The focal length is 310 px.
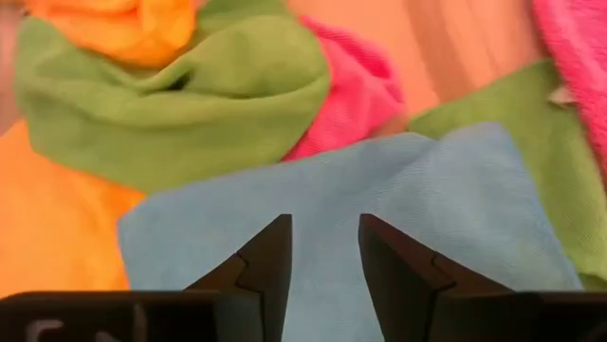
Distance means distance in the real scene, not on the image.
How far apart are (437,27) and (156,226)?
27.9cm

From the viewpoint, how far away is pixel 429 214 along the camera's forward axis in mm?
191

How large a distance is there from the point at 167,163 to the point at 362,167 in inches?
6.39

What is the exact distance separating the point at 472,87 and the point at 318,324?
0.217 metres

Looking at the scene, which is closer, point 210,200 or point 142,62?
point 210,200

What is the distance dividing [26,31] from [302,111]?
0.887 ft

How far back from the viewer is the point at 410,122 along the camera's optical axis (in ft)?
0.787

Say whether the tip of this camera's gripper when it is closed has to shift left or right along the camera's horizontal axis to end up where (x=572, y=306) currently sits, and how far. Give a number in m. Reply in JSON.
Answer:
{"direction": "right", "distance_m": 0.021}

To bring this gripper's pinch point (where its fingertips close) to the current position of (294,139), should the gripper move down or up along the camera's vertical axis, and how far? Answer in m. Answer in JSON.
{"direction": "up", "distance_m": 0.043}

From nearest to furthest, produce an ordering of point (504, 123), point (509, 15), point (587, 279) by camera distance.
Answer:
1. point (587, 279)
2. point (504, 123)
3. point (509, 15)

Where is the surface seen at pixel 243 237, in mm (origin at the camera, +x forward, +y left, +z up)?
(234, 43, -50)

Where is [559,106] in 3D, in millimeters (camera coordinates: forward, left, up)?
(213, -181, 46)

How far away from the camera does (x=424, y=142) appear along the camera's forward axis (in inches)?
8.29

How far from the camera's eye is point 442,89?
9.70 inches

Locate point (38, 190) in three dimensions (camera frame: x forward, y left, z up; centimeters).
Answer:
(29.3, 25.1, -1.7)

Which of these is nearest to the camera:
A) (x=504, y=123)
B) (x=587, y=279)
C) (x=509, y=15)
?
(x=587, y=279)

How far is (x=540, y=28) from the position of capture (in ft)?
0.785

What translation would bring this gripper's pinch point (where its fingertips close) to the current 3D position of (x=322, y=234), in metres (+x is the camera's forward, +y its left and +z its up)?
(0.113, -0.006, -0.026)

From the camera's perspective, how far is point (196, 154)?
253 millimetres

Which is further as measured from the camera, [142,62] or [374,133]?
[142,62]

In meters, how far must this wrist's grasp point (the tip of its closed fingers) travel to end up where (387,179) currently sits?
0.112

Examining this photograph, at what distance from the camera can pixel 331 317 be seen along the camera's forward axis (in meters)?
0.223

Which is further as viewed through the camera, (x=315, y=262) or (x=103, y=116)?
(x=103, y=116)

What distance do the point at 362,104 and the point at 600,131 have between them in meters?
0.146

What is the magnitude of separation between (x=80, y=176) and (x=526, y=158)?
35.9 centimetres

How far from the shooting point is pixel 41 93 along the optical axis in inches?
9.96

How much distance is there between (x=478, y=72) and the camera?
244 mm
